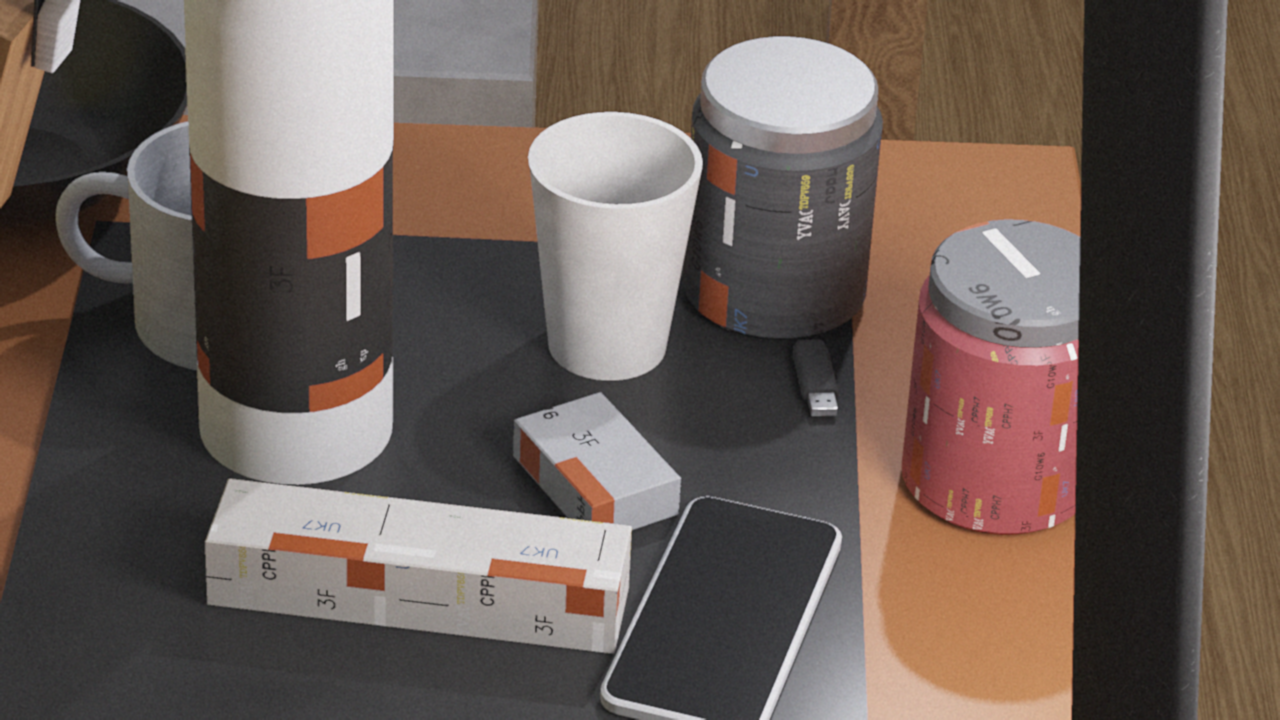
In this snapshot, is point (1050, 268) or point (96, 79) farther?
point (96, 79)

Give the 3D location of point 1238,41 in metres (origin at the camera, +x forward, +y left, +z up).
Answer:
(3.770, -0.608, 0.323)

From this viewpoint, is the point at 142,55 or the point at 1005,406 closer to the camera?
the point at 1005,406

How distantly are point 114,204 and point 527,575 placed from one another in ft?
1.273

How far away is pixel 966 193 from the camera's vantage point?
1882 millimetres

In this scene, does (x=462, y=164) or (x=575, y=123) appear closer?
(x=575, y=123)

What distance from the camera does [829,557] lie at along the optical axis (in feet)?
5.343

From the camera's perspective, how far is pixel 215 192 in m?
1.587

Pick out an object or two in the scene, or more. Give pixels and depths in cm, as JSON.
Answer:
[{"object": "phone", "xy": [722, 615], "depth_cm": 159.4}]

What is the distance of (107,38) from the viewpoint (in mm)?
1888

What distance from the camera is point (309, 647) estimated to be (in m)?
1.578

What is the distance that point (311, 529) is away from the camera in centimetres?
158.5

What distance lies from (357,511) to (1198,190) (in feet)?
1.905

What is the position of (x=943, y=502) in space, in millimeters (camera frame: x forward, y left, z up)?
(1656, -135, -64)

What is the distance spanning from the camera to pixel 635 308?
1.711 meters

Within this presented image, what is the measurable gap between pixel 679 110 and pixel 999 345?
203.9 cm

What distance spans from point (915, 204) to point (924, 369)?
0.253 metres

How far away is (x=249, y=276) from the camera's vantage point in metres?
1.602
